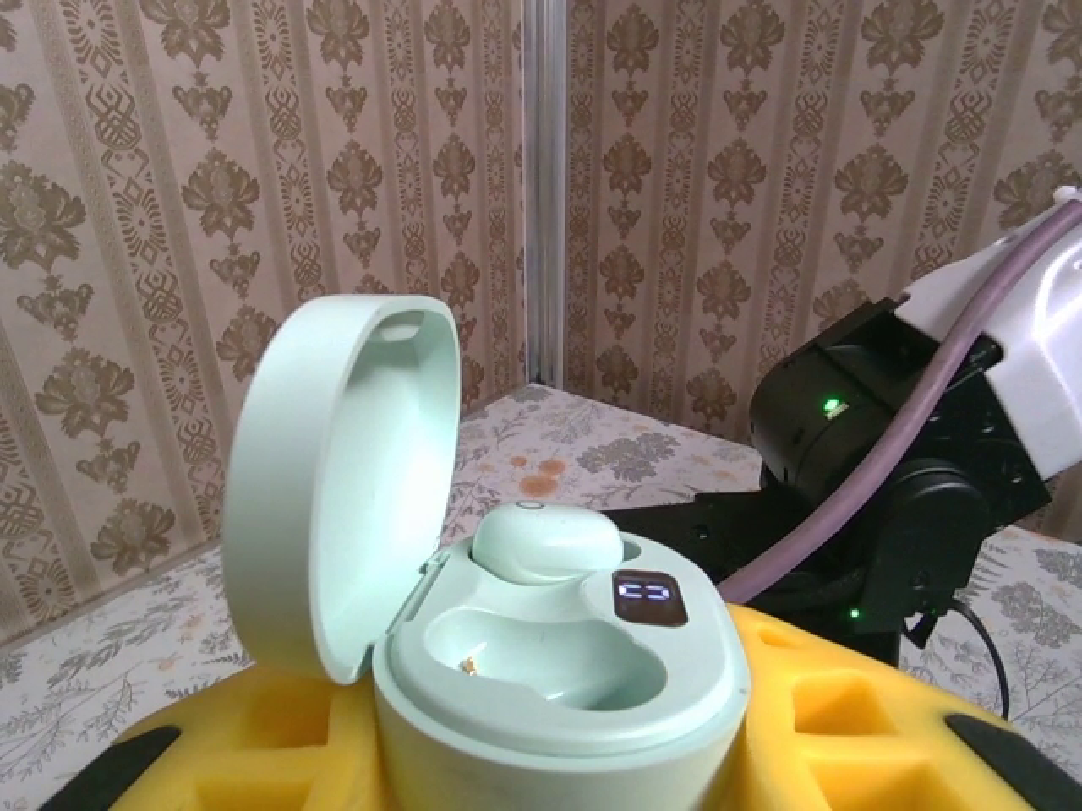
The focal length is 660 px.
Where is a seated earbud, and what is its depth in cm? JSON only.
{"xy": [546, 543], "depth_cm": 8.6}
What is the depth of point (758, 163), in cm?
71.3
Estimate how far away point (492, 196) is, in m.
0.830
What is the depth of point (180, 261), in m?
0.547
